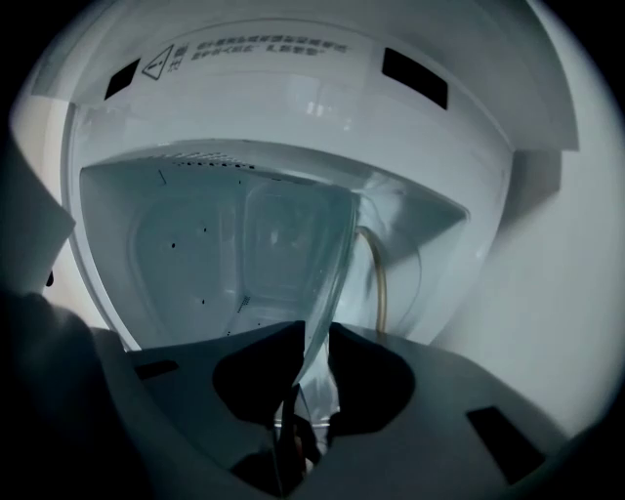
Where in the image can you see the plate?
(312,254)

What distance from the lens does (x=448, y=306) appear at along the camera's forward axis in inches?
2.87

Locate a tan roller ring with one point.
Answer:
(377, 269)
